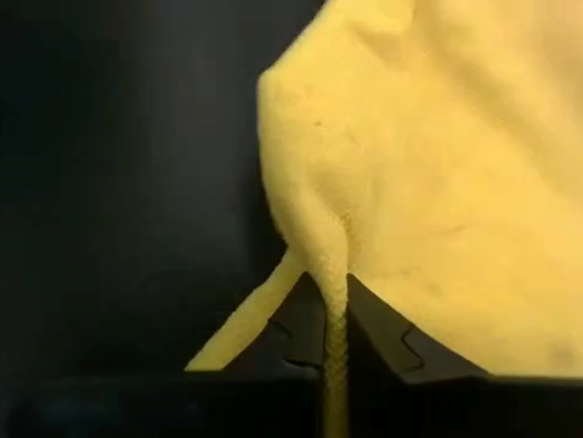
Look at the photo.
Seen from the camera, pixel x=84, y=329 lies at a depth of 127 mm.
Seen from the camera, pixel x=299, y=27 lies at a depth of 163 mm.
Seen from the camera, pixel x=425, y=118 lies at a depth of 147 mm.
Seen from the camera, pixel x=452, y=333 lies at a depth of 132 mm.
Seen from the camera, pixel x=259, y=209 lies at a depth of 145 mm.
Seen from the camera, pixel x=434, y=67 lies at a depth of 151 mm.
